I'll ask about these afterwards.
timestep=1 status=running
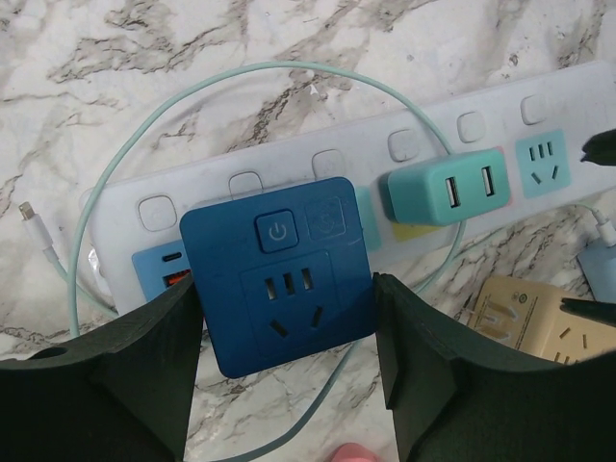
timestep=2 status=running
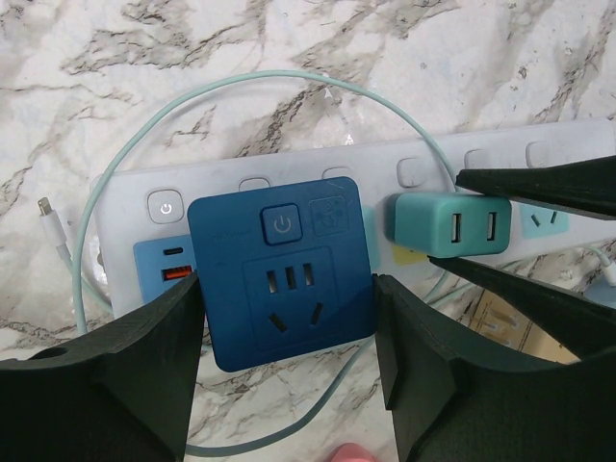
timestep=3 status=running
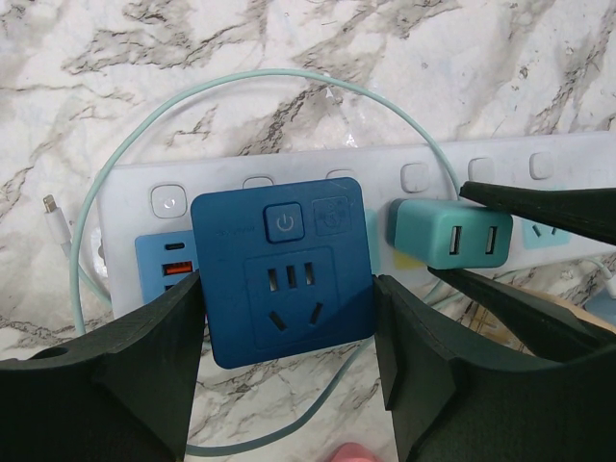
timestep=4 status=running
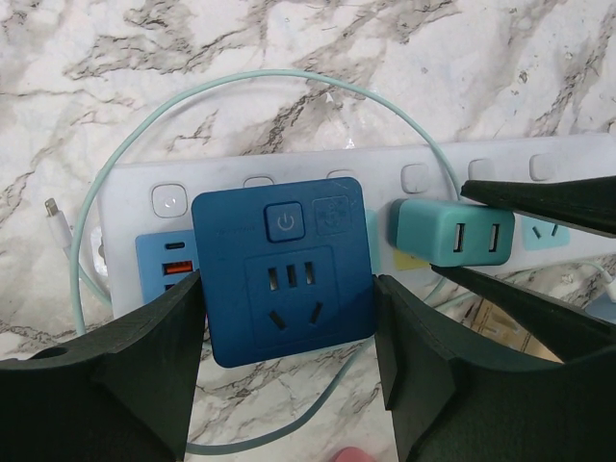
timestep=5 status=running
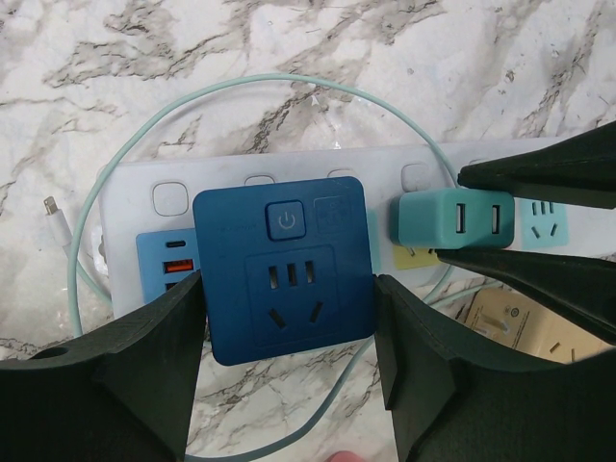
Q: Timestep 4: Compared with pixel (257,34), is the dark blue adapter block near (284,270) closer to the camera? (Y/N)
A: Y
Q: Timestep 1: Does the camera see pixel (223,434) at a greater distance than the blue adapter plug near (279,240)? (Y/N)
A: Y
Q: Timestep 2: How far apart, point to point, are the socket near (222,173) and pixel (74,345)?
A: That's roughly 11.2 centimeters.
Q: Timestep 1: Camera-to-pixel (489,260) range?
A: Depth: 24.7 centimeters.
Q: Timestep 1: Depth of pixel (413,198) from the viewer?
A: Looks like 16.5 centimeters.
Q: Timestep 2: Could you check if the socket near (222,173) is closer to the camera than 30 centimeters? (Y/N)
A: Y
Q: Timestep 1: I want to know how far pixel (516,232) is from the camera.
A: About 25.1 centimeters from the camera.
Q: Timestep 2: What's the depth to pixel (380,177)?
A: The depth is 19.8 centimeters.
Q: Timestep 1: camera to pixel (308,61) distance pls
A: I'd estimate 21.8 centimeters.
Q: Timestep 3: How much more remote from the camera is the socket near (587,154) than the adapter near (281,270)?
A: About 10.1 centimeters.
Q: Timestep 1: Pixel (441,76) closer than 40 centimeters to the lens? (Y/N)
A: Y
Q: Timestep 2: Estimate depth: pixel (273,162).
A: Its depth is about 18.6 centimeters.
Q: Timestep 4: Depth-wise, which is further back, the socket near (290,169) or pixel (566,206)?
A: The socket near (290,169) sits farther back.
